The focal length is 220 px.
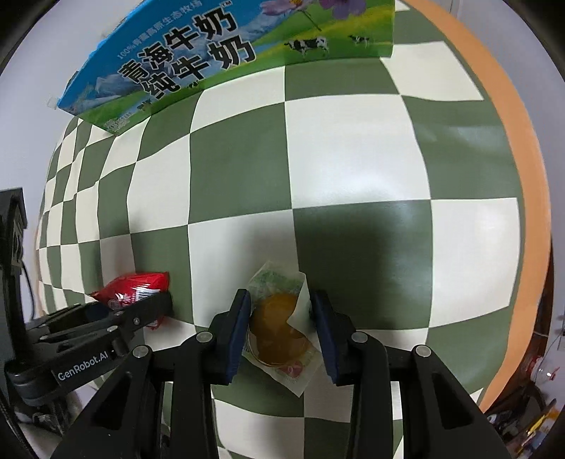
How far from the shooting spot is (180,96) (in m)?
0.172

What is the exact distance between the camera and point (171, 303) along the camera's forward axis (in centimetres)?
16.4

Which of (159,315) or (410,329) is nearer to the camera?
(410,329)

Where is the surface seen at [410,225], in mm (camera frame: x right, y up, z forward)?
(76, 8, 112)

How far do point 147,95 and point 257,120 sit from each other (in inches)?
5.43

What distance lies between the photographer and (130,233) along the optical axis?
0.187m

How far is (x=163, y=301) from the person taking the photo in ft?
0.520

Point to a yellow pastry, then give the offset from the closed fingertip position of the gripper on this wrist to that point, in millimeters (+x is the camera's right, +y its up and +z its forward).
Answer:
[279, 325], offset (-2, -9, -21)

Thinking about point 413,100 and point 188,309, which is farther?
point 188,309

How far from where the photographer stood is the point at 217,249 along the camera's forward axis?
14.9cm

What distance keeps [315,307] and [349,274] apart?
1.15 inches

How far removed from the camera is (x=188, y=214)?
16.0cm

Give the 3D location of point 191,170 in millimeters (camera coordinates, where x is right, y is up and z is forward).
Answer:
(-72, 56, 161)

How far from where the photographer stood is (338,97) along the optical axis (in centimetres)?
12.8

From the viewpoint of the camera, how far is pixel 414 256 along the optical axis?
11.0cm

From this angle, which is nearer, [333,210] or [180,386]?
[180,386]

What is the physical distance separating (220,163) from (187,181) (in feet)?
0.110

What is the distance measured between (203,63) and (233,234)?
0.501ft
